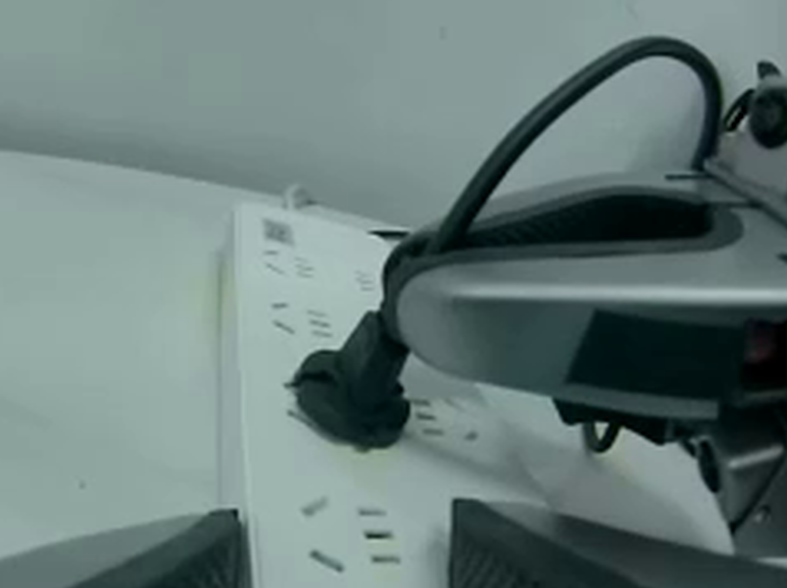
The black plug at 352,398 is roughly 3 centimeters across.
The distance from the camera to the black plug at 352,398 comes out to 12 centimeters.
